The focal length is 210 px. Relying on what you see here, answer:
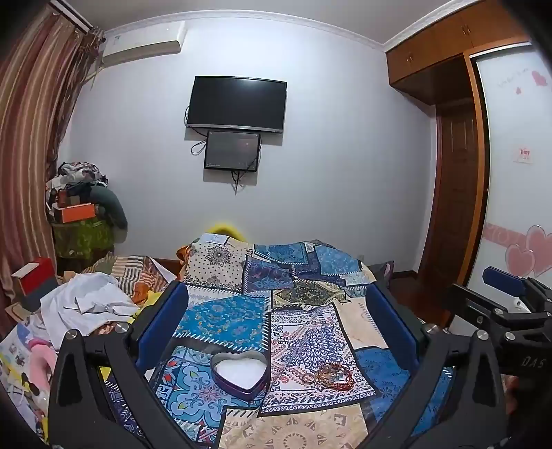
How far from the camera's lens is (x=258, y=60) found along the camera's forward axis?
1.391 meters

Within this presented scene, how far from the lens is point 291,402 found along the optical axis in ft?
0.707

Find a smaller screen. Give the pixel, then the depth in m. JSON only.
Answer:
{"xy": [232, 151], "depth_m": 1.458}

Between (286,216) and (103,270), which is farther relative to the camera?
(286,216)

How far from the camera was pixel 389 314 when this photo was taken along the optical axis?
0.083m

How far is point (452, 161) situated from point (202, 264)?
231.9 cm

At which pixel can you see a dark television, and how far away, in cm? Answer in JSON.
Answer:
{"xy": [237, 103], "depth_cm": 139.0}

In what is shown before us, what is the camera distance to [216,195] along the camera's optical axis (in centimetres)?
158.3

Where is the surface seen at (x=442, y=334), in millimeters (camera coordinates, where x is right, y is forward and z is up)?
(66, 56, -44)

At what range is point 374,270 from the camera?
1.702 m

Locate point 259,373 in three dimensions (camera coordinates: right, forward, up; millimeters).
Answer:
(-29, 295, -258)

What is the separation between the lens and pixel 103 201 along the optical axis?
1183mm

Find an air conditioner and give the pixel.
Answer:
(145,39)

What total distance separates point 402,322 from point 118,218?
1.835 m

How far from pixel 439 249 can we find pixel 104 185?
3.094m

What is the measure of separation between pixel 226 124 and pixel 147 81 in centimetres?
89.6

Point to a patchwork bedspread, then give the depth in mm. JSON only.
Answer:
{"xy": [310, 331], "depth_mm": 406}

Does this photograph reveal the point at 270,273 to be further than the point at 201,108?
No

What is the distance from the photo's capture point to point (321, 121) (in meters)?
1.588

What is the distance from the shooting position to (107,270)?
84.4 cm
